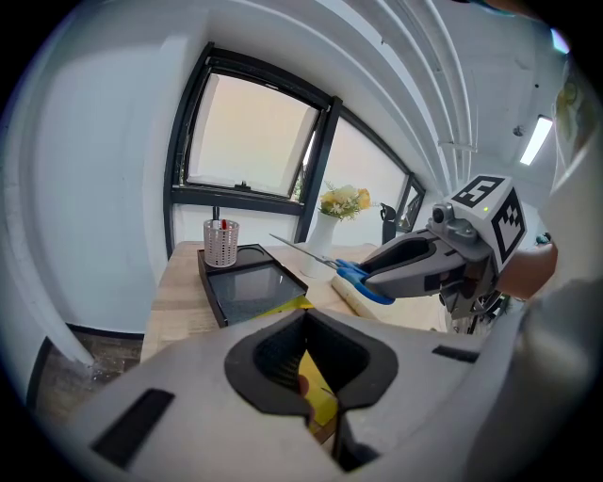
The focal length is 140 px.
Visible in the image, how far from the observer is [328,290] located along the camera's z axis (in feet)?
1.538

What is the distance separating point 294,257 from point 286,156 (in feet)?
2.685

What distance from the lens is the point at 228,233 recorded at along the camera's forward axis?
29.7cm

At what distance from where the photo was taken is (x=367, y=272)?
0.543 feet

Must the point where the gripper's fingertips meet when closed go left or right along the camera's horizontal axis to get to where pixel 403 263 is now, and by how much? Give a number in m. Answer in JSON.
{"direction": "right", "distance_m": 0.096}

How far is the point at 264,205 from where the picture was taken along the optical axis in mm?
912

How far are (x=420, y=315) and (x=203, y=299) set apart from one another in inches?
27.21

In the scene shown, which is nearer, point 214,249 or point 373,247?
point 214,249

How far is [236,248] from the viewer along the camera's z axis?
34.1 centimetres

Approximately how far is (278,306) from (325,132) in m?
1.090

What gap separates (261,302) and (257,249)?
211 mm

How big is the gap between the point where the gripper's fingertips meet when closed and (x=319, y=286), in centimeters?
38.8

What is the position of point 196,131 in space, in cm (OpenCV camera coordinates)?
(-65.2, -67.5, 62.9)

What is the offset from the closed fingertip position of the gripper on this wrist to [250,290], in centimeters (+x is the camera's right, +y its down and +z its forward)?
(-12.4, 6.0, 19.0)

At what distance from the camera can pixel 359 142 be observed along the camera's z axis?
1.135m

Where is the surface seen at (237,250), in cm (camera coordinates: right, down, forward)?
(-19.5, 3.3, 41.1)

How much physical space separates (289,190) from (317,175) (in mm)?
292

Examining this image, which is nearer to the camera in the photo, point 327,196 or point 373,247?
point 327,196

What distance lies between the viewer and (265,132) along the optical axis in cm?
83.9

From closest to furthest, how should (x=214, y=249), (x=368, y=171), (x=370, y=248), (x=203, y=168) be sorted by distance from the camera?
(x=214, y=249)
(x=203, y=168)
(x=370, y=248)
(x=368, y=171)

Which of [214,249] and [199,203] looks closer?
[214,249]

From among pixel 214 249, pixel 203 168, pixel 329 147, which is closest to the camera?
pixel 214 249

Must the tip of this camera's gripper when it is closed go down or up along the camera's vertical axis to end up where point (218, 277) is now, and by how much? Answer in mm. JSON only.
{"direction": "down", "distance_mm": 34}

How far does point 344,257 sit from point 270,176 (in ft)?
2.625

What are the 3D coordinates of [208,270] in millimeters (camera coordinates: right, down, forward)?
(-215, 71, 291)

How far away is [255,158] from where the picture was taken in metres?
0.909

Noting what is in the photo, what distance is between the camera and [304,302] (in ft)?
1.120
